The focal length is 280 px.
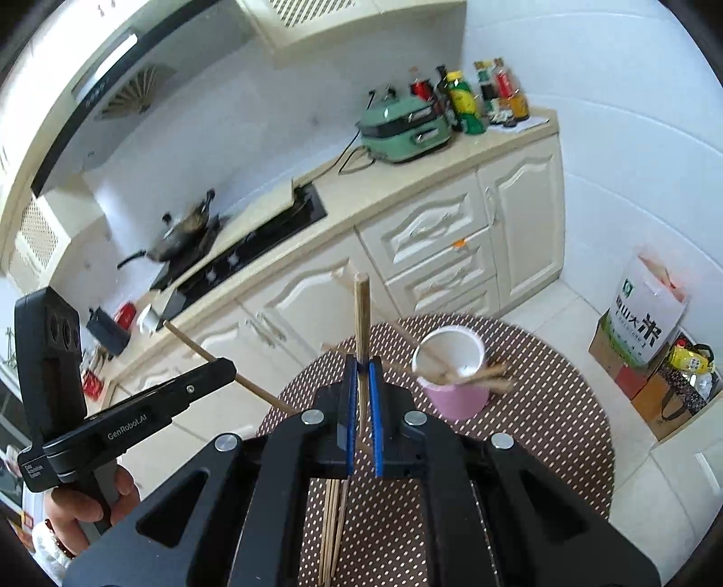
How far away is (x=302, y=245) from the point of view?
0.707 meters

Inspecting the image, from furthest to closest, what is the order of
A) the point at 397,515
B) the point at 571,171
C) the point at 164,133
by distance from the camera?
the point at 164,133 → the point at 571,171 → the point at 397,515

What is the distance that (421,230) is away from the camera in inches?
30.53

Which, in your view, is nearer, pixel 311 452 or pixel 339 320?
pixel 311 452

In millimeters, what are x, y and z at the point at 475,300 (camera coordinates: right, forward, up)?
(443, 1012, -21)

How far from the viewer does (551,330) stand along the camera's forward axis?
0.990 meters

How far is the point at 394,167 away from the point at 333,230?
318mm

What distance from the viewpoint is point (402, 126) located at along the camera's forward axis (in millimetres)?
702

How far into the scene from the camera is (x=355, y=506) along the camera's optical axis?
28.7 centimetres

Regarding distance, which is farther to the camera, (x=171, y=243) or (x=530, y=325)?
(x=530, y=325)

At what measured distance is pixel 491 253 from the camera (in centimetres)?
89.7

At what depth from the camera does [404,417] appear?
0.262 ft

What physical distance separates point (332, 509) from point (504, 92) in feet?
3.855

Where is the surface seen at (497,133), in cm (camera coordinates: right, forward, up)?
(44.5, 71.7, 52.4)

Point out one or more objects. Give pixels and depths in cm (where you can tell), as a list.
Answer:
- pink cup (457,398): 26.9 cm
- rice bag (642,316)

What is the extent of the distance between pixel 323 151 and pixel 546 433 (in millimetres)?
1193

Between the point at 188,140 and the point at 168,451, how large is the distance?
1559 mm

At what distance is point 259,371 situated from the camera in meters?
0.940
